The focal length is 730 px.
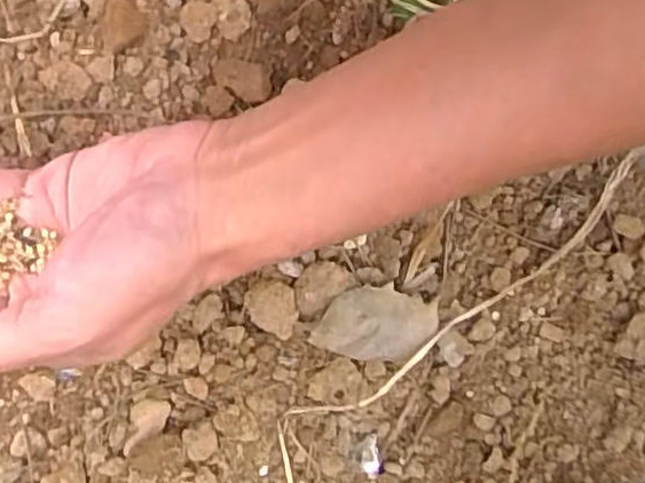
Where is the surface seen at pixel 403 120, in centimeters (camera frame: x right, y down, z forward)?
(2.5, -3.8, 23.0)

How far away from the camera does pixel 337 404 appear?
351 mm

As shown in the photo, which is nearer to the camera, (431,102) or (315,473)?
(431,102)

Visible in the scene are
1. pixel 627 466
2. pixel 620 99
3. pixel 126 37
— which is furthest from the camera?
pixel 126 37

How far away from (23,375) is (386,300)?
0.186m

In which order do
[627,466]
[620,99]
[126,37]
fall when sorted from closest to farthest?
[620,99] < [627,466] < [126,37]

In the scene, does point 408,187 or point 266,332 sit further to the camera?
point 266,332

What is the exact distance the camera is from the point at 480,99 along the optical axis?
0.225 metres

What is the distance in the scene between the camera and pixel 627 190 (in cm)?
37.4

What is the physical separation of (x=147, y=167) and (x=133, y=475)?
152 mm

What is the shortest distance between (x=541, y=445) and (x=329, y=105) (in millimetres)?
202

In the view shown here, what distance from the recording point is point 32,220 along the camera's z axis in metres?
0.274

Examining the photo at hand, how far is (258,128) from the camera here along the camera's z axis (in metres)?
0.248

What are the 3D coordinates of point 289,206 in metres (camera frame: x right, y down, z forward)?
(-0.011, -0.011, 0.237)

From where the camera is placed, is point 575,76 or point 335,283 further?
point 335,283

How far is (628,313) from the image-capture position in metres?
0.361

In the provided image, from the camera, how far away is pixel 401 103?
0.230 metres

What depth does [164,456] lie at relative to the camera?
324mm

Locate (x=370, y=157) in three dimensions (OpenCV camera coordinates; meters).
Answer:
(0.015, -0.027, 0.232)

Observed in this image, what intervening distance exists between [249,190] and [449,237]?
0.553ft

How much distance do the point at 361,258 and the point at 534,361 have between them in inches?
4.01

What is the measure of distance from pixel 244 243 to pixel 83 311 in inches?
2.17

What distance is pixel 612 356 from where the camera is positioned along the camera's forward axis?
35.2 cm
